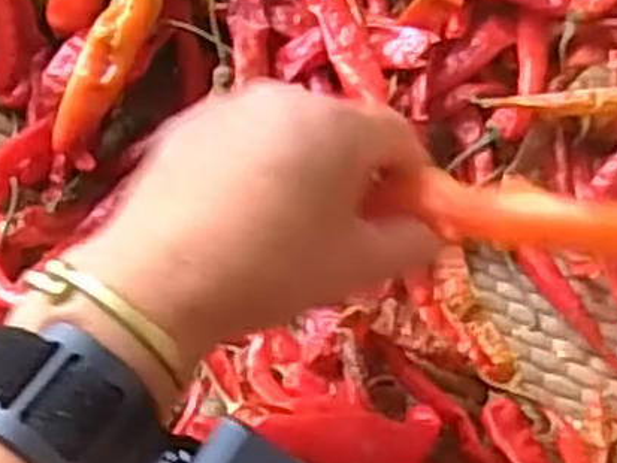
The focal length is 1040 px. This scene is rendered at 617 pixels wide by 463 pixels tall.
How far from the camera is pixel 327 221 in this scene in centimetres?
31.9

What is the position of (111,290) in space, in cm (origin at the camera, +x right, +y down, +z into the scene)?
(-5.4, 1.6, 28.4)

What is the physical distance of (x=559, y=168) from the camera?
45.9 cm

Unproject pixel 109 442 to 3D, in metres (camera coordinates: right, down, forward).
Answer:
(-0.052, 0.055, 0.272)

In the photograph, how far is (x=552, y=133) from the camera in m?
0.460

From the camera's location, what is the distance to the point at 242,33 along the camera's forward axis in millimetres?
465

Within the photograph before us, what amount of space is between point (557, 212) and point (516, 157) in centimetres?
12.0

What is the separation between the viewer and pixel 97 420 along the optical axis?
0.267m

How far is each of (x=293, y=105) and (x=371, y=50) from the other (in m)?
0.153

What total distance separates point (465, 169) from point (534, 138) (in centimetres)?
3.3

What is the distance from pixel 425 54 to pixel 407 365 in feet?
0.451

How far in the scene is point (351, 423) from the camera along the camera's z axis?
0.383 metres

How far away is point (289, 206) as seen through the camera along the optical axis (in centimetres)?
30.9

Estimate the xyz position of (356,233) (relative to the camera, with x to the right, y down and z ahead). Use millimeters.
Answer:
(15, 1, 329)

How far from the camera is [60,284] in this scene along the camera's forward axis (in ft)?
0.947

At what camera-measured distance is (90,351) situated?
0.903 feet
